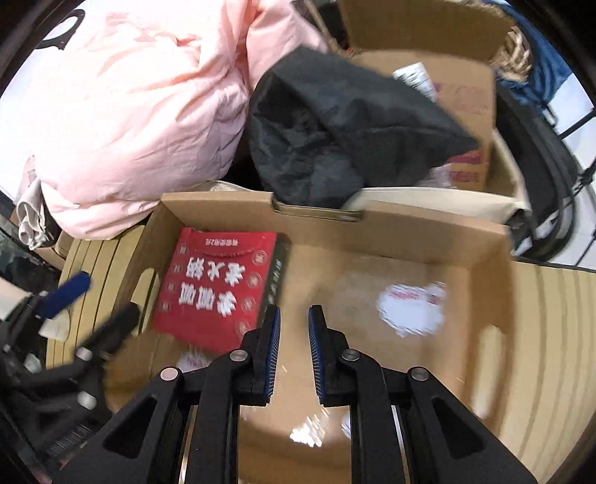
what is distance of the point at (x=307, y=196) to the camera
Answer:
18.2cm from the camera.
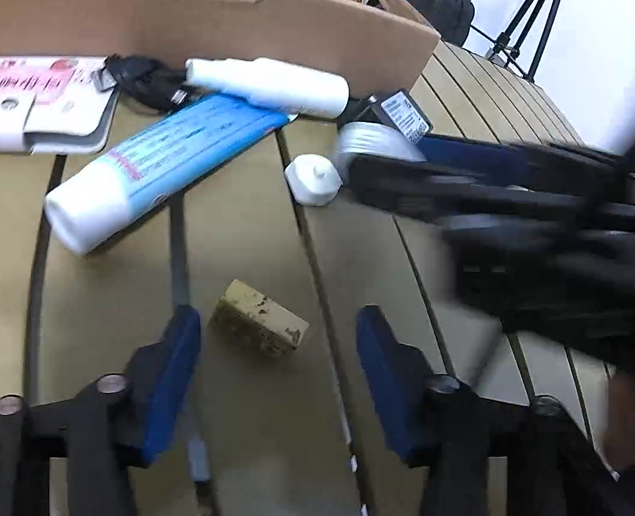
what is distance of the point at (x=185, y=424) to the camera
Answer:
11.0cm from the camera.
